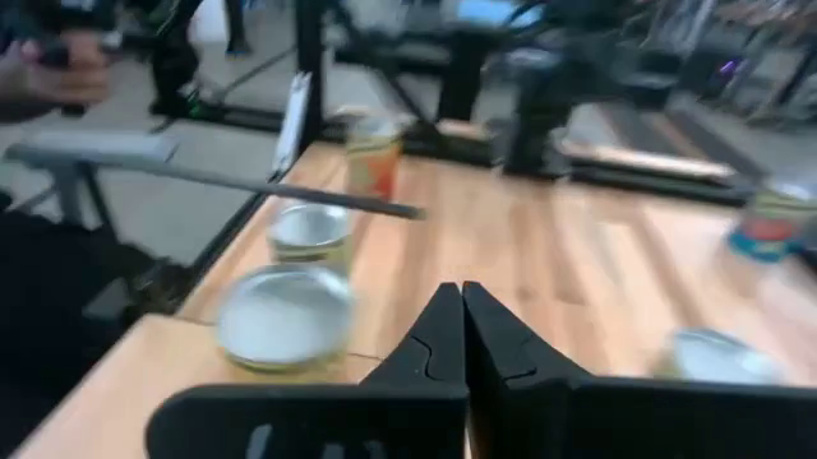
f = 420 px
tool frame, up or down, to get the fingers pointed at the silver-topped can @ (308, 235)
down

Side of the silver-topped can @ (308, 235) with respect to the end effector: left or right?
left

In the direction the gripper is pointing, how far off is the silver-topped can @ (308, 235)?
8.5 in

